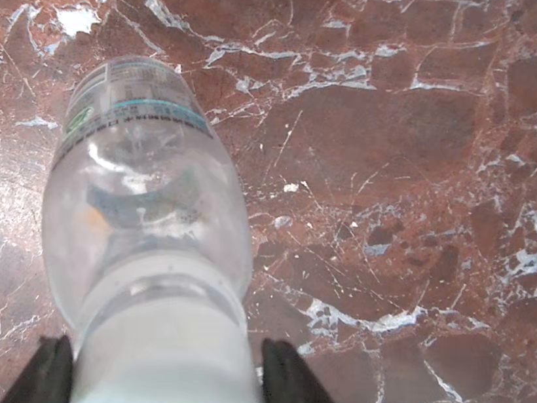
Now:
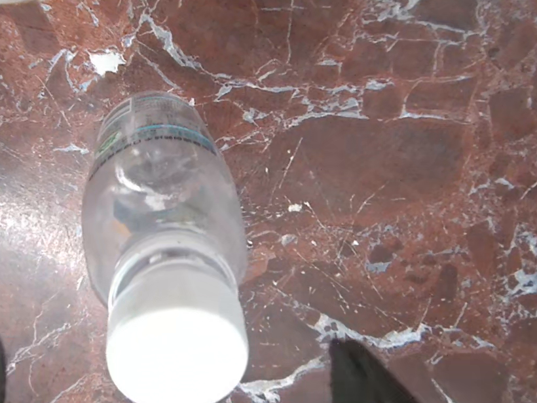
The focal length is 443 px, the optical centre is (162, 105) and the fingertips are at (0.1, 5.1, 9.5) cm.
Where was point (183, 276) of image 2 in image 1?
[174, 312]
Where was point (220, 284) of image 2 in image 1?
[219, 316]
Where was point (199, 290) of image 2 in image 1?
[193, 330]
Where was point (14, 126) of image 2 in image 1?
out of view
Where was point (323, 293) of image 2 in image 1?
[317, 278]
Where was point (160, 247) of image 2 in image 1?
[146, 274]
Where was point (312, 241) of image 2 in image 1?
[307, 223]
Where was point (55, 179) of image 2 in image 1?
[18, 157]
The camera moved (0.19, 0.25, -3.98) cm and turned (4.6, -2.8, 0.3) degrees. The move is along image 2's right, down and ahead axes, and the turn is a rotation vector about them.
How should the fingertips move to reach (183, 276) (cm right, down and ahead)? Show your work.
In image 1: (174, 312)
Lens distortion: small
With the camera's turn undone = (174, 312) rotated by (-4.6, 2.8, -0.3) degrees = (198, 358)
Shift in y = 358 − 276 = 82 px
Pixels from centre = 358 − 105 = 253 px
Depth = (focal length × move down − pixels from centre × move ahead) ÷ shift = (443 × 0.25 − 253 × (-3.98)) ÷ 82 = (110.75 − (-1006.94)) ÷ 82 = 1117.69 ÷ 82 = 13.6 cm
Right of the camera ≈ 0.6 cm
Down from the camera ≈ 4.9 cm
From the fingertips = (right, down, depth) − fingertips = (0.6, 4.9, 13.6) − (0.1, 5.1, 9.5) = (0.5, -0.2, 4.1) cm
Between the fingers? no
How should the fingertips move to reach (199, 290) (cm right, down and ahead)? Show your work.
In image 1: (193, 330)
Lens distortion: small
With the camera's turn undone = (193, 330) rotated by (-4.6, 2.8, -0.3) degrees = (218, 378)
Shift in y = 378 − 290 = 88 px
Pixels from centre = 378 − 105 = 273 px
Depth = (focal length × move down − pixels from centre × move ahead) ÷ shift = (443 × 0.25 − 273 × (-3.98)) ÷ 88 = (110.75 − (-1086.54)) ÷ 88 = 1197.29 ÷ 88 = 13.6 cm
Right of the camera ≈ 1.1 cm
Down from the camera ≈ 5.3 cm
From the fingertips = (right, down, depth) − fingertips = (1.1, 5.3, 13.6) − (0.1, 5.1, 9.5) = (1.0, 0.2, 4.1) cm
Between the fingers? no
